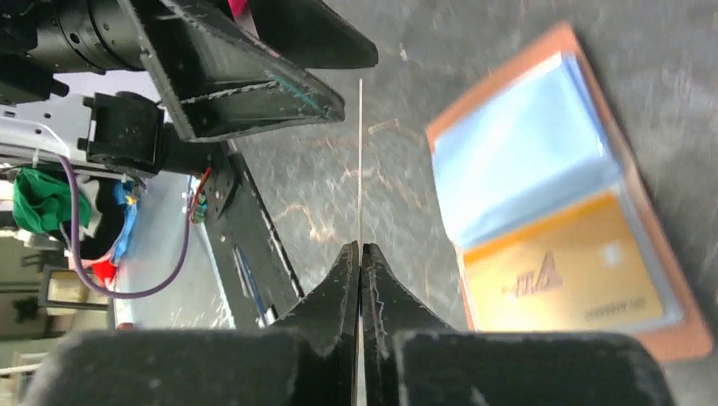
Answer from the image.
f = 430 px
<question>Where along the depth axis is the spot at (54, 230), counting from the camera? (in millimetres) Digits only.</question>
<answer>867</answer>
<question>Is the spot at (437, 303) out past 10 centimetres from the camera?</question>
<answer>Yes</answer>
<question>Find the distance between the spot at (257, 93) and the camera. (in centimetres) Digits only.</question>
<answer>21</answer>
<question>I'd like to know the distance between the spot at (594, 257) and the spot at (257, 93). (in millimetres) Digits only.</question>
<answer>172</answer>
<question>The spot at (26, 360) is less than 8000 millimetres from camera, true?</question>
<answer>Yes</answer>
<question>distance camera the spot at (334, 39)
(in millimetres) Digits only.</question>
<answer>258</answer>
